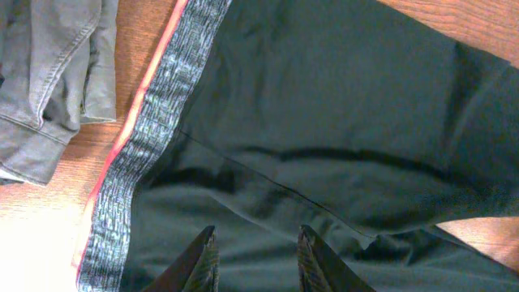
Q1. Would a gripper nudging the black fabric at x=346, y=136 straight to the image's closest side edge push it left or right?
a) right b) left
A1. a

Q2. Splitting the photo down the middle, which half would be wrong to throw away if the part of the black fabric at x=346, y=136 is needed, right or left?
a) left b) right
A2. b

